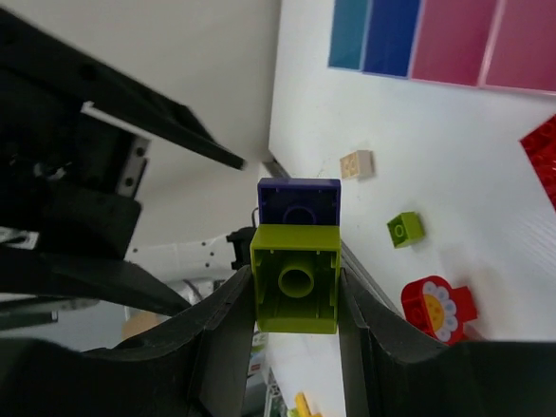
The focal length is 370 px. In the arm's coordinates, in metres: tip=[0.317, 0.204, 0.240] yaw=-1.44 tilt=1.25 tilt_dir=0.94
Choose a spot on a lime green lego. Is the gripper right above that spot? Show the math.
Lime green lego: at (294, 256)
Where the gripper would land: (297, 273)
Gap right in the picture ≈ 0.011 m
Gap up in the picture ≈ 0.010 m
Picture right, in the arm's axes = (cos(yaw), sin(yaw)) = (cos(-1.44), sin(-1.44)) = (0.130, -0.991)
Picture up, in the arm's axes = (-sin(yaw), cos(yaw)) = (0.991, 0.130)
Move = gap right × picture right + gap up × picture up = 0.011 × (0.130, -0.991) + 0.010 × (0.991, 0.130) = (0.011, -0.010) m
Target = tip + move = (0.317, 0.204) + (0.011, -0.010) = (0.328, 0.194) m
Distance to move = √(0.011² + (-0.010)²) = 0.015 m
Lined up (within 0.02 m)? 0.015 < 0.02, so yes
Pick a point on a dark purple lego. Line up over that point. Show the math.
Dark purple lego: at (289, 201)
Where the gripper would land: (297, 273)
Gap right in the picture ≈ -0.001 m
Gap up in the picture ≈ 0.028 m
Picture right, in the arm's axes = (cos(yaw), sin(yaw)) = (cos(-1.44), sin(-1.44)) = (0.130, -0.991)
Picture up, in the arm's axes = (-sin(yaw), cos(yaw)) = (0.991, 0.130)
Move = gap right × picture right + gap up × picture up = -0.001 × (0.130, -0.991) + 0.028 × (0.991, 0.130) = (0.028, 0.005) m
Target = tip + move = (0.317, 0.204) + (0.028, 0.005) = (0.345, 0.209) m
Distance to move = √(0.028² + 0.005²) = 0.028 m
Already lined up (within 0.02 m)? 0.028 ≥ 0.02, so no
